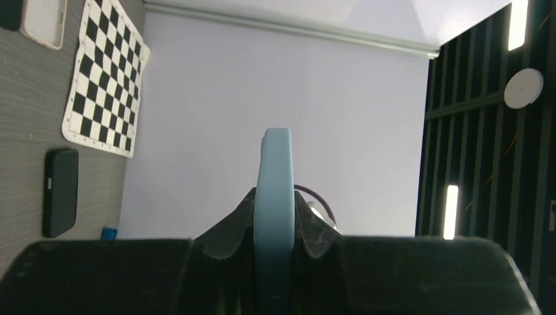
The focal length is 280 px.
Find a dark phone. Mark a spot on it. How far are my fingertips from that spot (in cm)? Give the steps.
Where the fingertips would meet: at (271, 193), depth ≈ 14.9 cm
Dark phone: at (62, 157), depth ≈ 48.3 cm
Forward = object depth - fingertip depth = 48.3 - 14.9 = 33.4 cm
Right of the fingertips ≈ -36.8 cm
Down from the fingertips ≈ -1.9 cm
Straight-line distance = sqrt(forward^2 + right^2 + down^2) = sqrt(33.4^2 + (-36.8)^2 + (-1.9)^2) = 49.7 cm
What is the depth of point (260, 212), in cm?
8.9
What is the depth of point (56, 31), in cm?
45.0
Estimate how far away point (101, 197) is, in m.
0.666
